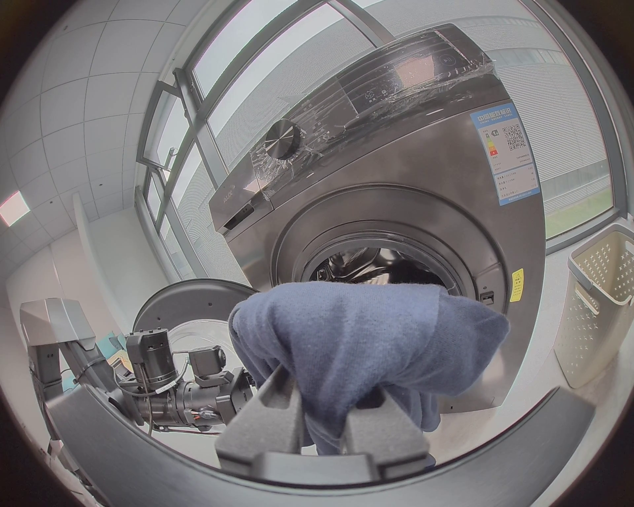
Is the point at x=273, y=255 set back farther from the camera than the point at x=330, y=202? Reply YES or NO.
Answer:
YES.
Nearer to camera: the point at x=435, y=212, or the point at x=196, y=257?
Answer:
point at x=435, y=212
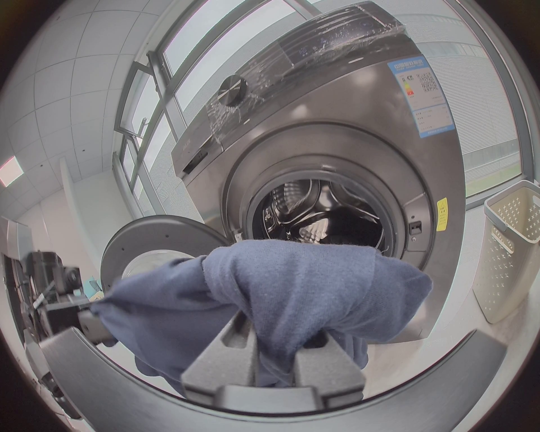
Is the point at x=216, y=135 set back farther from the camera than the point at x=329, y=215? Reply YES or NO.
Answer:
NO.
Nearer to camera: the point at x=258, y=223, or the point at x=404, y=238?
Answer:
point at x=404, y=238
